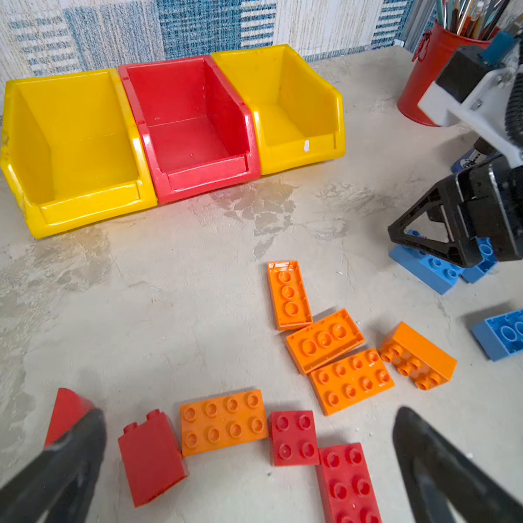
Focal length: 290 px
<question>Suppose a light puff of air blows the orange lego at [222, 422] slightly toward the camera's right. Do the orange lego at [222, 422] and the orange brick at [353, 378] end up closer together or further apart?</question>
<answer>Closer together</answer>
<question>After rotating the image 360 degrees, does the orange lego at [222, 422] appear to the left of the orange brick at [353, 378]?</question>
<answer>Yes</answer>
